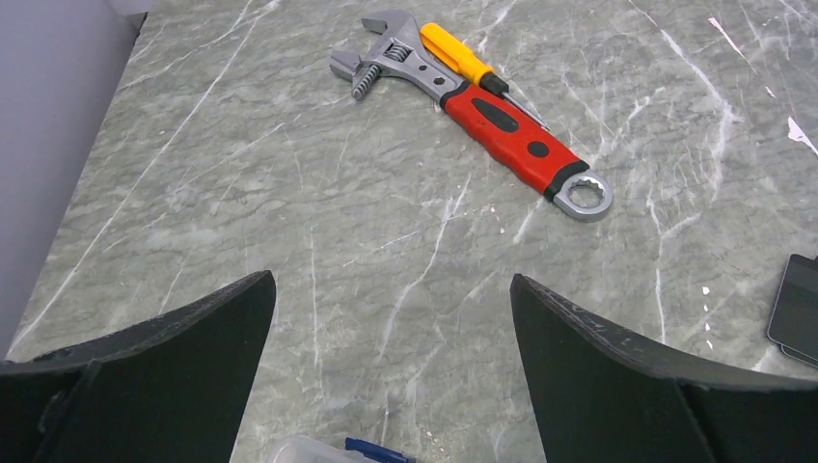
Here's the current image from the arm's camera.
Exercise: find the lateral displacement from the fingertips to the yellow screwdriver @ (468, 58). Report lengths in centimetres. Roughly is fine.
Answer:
Right: 5 centimetres.
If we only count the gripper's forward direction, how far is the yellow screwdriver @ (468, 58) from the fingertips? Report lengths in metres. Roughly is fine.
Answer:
About 0.22 metres.
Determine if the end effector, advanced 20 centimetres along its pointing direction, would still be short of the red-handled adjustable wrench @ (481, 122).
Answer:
No.
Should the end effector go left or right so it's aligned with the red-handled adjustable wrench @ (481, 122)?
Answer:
Right.
